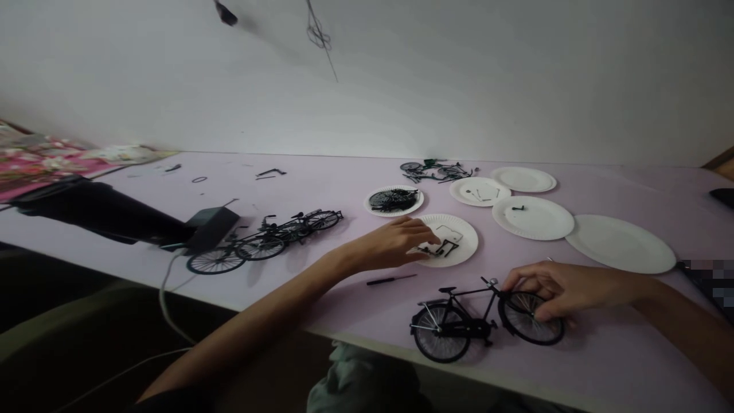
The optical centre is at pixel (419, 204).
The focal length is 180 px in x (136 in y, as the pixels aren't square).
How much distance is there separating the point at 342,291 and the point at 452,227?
24.3 centimetres

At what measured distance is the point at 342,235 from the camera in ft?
1.29

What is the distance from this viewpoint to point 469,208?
0.43 m

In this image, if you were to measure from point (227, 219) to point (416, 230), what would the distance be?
506 mm

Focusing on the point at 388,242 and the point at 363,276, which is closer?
the point at 388,242

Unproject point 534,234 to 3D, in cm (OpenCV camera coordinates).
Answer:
(22.4, 7.9, 35.4)

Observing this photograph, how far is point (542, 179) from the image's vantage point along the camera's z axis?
0.50 m

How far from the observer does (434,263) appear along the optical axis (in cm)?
31.2

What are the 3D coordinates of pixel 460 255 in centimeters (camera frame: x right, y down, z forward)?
(7.3, 12.0, 32.3)

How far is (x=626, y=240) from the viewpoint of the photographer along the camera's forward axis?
1.075 feet

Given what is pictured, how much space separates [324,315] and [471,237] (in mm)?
283

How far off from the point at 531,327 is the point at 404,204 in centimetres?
34.9

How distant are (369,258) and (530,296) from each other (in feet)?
0.75

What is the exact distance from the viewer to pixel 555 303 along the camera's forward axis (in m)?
0.22

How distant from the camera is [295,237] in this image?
37.4 cm

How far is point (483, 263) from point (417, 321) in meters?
0.15

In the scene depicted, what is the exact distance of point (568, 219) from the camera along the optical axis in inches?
14.98

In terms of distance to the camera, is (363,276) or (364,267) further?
(363,276)

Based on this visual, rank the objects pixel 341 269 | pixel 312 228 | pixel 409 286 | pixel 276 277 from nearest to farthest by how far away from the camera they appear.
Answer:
pixel 341 269, pixel 409 286, pixel 276 277, pixel 312 228

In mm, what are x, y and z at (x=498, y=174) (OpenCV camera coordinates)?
(231, -114, 529)

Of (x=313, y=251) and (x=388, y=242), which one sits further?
(x=313, y=251)

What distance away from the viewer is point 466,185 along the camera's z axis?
1.651ft

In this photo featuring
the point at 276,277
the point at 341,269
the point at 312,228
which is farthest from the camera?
the point at 312,228
